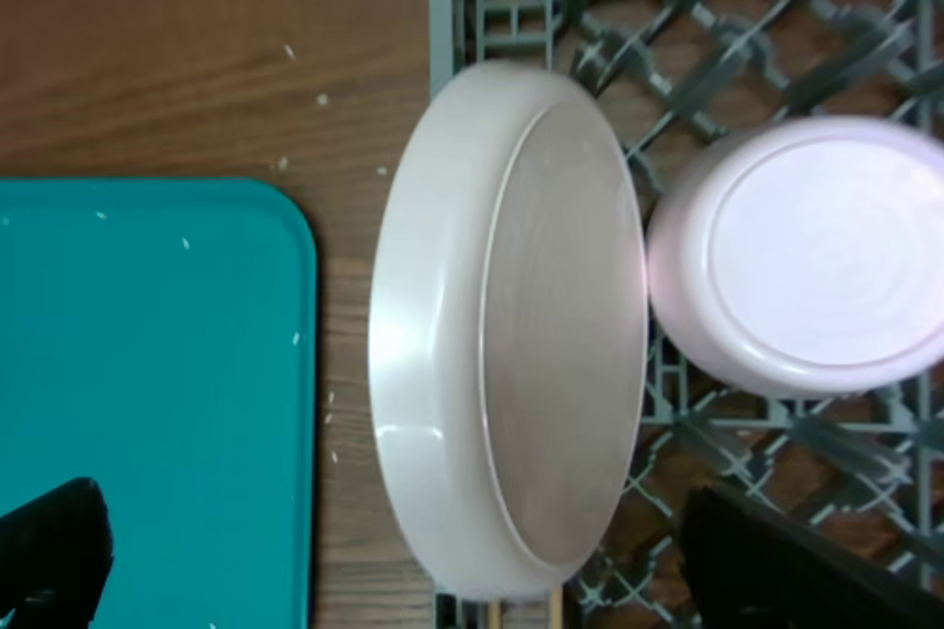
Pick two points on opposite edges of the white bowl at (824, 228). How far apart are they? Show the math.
Actual size ≈ 9.9 cm
Edge pixels: (822, 117), (822, 395)
Size in the image = 395 - 117 = 278 px
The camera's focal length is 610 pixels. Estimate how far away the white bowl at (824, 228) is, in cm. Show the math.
Depth = focal length * actual size / size in the image = 610 * 9.9 / 278 = 21.7 cm
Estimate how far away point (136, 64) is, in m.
0.378
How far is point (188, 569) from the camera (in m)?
0.366
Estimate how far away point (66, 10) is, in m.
0.388
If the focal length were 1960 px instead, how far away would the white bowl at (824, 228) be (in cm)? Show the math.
Depth = focal length * actual size / size in the image = 1960 * 9.9 / 278 = 69.8 cm
